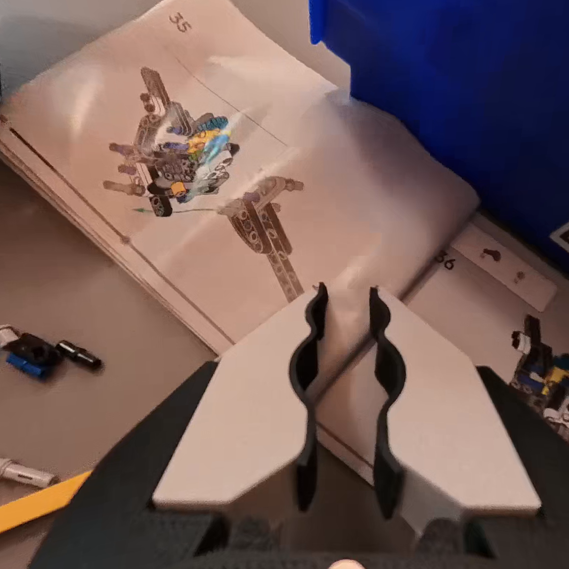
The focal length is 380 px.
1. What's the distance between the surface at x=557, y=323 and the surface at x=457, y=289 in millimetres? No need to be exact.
48
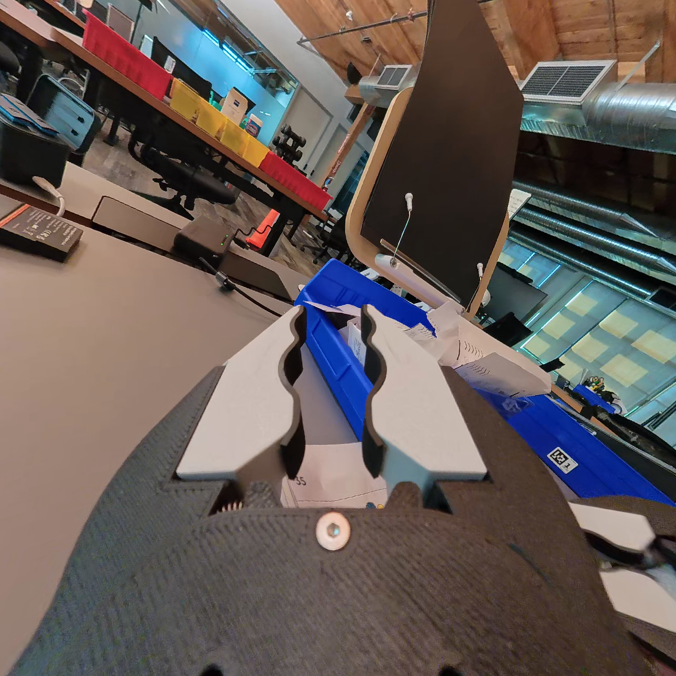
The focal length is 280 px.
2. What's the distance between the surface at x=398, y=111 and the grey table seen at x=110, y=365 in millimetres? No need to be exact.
416
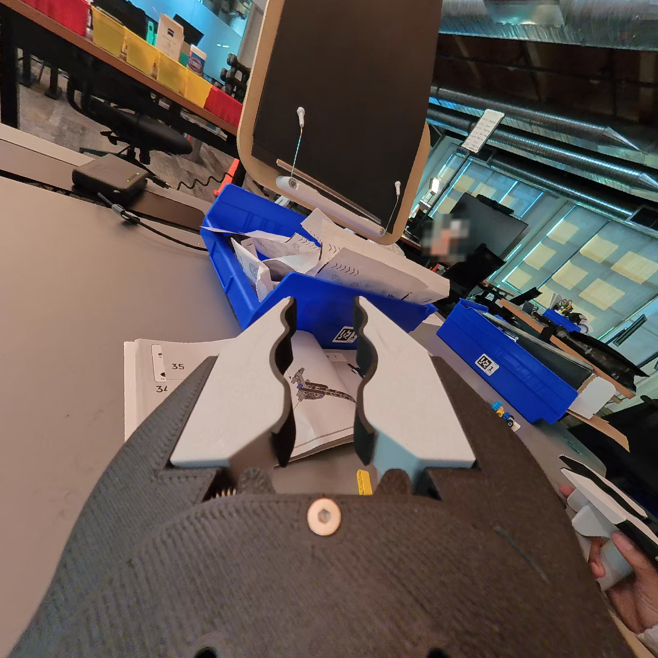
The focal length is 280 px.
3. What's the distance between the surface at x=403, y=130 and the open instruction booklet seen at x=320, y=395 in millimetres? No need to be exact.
487
